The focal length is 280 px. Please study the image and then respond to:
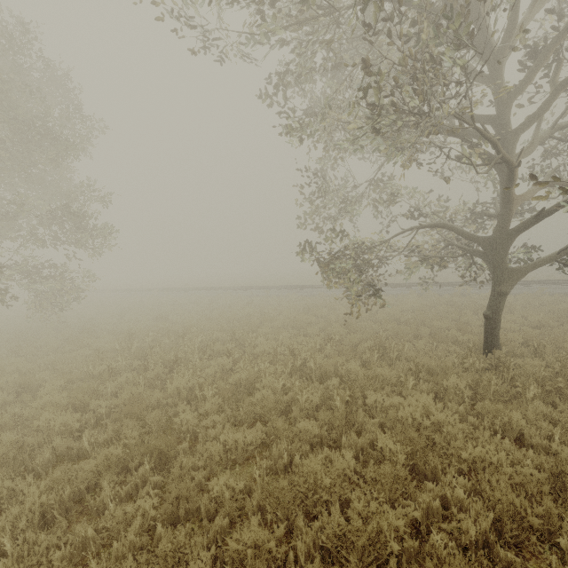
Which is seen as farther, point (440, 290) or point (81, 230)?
point (440, 290)

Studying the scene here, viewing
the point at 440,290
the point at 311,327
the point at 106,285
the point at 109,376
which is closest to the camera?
the point at 109,376

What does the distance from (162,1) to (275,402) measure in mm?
8733

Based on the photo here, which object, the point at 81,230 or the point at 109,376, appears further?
the point at 81,230

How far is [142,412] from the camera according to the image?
19.5ft

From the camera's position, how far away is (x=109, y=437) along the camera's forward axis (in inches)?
219

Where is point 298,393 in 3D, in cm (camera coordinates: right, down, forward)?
(33, 244, 632)

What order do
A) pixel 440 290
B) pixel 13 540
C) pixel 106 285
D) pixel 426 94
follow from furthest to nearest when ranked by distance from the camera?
pixel 106 285 → pixel 440 290 → pixel 426 94 → pixel 13 540

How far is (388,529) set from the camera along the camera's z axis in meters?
3.11

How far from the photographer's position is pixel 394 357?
848 cm

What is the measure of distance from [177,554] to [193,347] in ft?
23.1

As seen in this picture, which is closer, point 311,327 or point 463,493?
point 463,493

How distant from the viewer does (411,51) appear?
4969 millimetres

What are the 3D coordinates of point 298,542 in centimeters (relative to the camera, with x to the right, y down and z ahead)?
(17, 293, 321)

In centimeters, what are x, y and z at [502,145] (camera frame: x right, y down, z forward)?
(611, -385, 793)

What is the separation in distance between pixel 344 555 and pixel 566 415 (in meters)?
4.99

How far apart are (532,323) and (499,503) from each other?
10952 mm

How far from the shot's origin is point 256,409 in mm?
6137

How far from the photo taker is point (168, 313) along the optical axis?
16531 millimetres

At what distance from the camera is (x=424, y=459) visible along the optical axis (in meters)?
4.37

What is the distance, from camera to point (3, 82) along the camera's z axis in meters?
9.80

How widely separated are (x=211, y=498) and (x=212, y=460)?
3.64 ft

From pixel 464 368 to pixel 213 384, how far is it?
6673 mm
